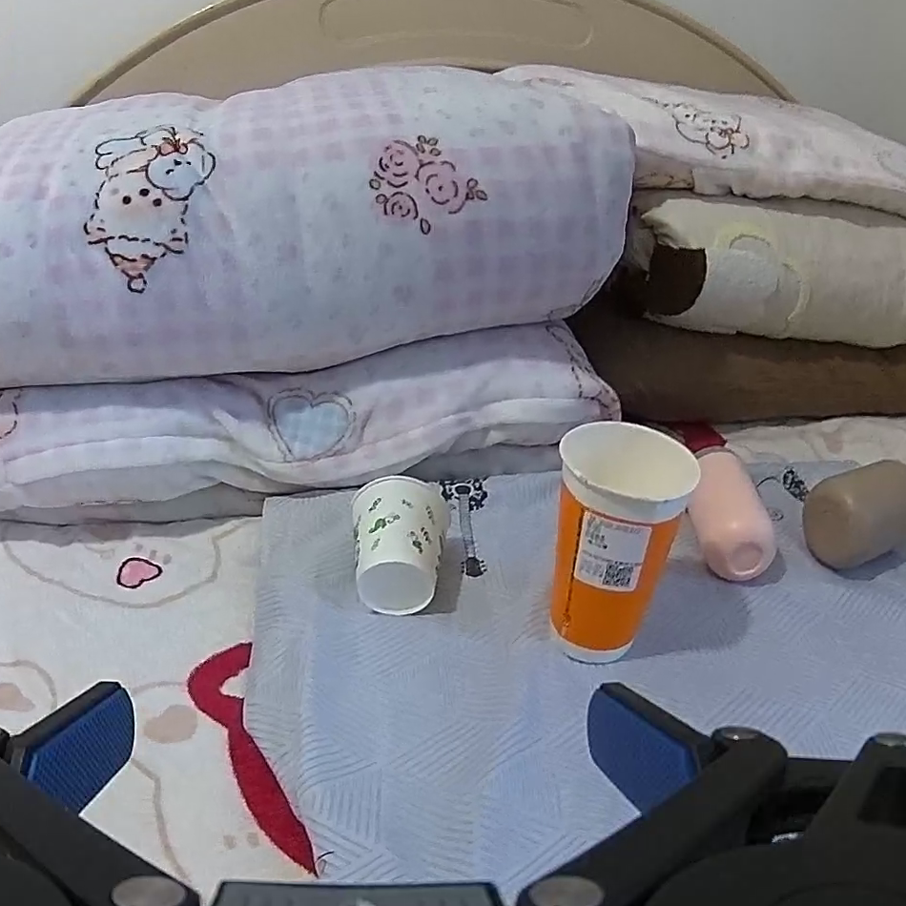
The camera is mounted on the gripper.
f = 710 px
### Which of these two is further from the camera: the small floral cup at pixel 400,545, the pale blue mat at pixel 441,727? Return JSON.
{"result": "small floral cup"}

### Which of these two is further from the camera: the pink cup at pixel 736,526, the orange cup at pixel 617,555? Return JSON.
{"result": "pink cup"}

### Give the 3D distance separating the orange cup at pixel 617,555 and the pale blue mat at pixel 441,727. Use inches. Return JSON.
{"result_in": 5.6}

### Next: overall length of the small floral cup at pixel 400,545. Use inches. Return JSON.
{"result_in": 4.0}

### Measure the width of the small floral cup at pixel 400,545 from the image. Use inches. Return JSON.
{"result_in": 2.4}

